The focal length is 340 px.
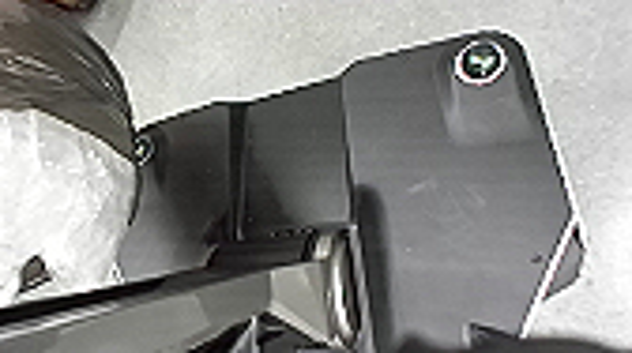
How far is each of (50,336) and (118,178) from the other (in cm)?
16.9

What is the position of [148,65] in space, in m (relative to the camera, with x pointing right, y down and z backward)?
(-0.493, -0.330, -1.006)

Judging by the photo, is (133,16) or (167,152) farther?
(133,16)

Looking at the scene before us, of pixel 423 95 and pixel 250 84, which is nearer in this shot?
pixel 423 95

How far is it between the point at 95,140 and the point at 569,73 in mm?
732

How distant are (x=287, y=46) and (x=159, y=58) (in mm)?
421

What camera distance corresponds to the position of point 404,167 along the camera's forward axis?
0.411 m

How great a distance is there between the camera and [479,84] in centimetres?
40.1

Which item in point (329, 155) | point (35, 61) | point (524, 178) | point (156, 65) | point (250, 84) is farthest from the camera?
point (156, 65)

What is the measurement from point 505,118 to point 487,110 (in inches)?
0.85

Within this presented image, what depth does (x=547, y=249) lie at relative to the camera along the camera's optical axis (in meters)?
0.338

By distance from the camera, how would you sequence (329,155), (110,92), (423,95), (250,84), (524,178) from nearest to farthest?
(110,92)
(524,178)
(423,95)
(329,155)
(250,84)

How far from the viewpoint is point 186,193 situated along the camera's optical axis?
21.16 inches

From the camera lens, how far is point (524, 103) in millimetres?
381

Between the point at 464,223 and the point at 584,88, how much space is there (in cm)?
43.0

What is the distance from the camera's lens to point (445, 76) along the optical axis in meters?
0.421

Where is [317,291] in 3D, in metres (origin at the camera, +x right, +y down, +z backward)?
(0.003, 0.105, -0.309)

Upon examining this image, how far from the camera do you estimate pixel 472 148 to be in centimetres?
39.0

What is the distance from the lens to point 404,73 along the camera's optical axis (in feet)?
1.460

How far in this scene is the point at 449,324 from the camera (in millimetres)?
355

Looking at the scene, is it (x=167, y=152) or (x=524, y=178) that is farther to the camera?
(x=167, y=152)

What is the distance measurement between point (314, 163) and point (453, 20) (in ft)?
1.484

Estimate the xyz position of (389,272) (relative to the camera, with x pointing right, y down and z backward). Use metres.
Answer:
(0.084, 0.109, -0.384)
